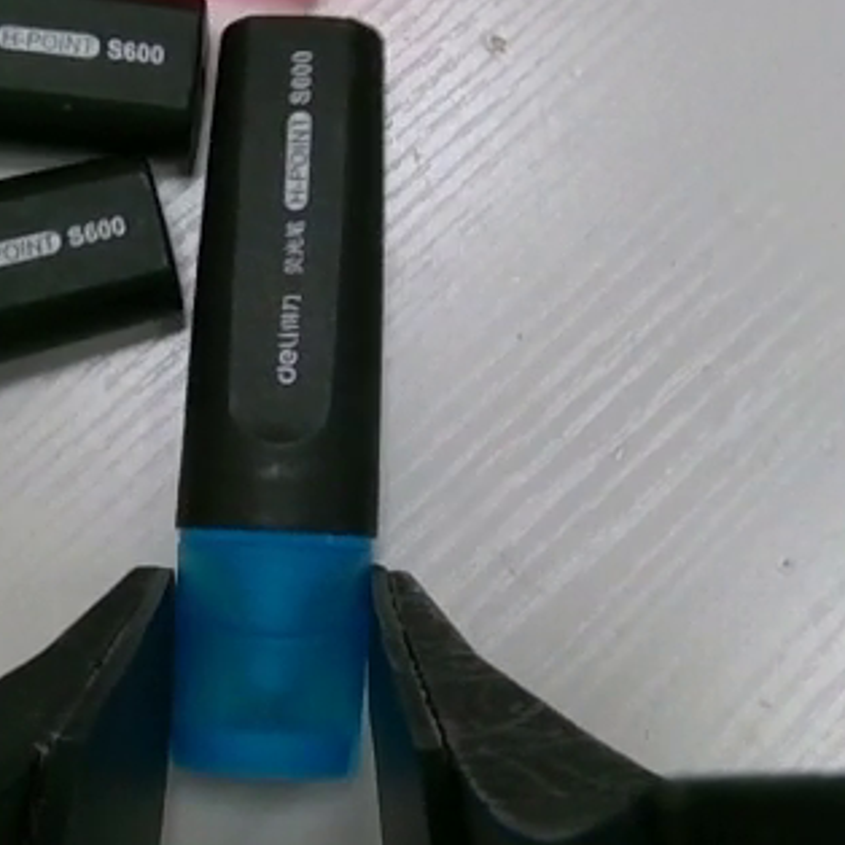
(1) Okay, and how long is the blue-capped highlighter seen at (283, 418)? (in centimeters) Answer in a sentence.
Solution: Taking its longest dimension, the blue-capped highlighter seen at (283, 418) measures about 10.2 cm.
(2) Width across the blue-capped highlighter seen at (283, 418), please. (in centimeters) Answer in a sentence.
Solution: A gripper closing on the blue-capped highlighter seen at (283, 418) needs an opening of about 2.5 cm.
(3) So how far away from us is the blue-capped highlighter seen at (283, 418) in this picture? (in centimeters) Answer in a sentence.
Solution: The distance between the lens and the blue-capped highlighter seen at (283, 418) is 13.7 cm.
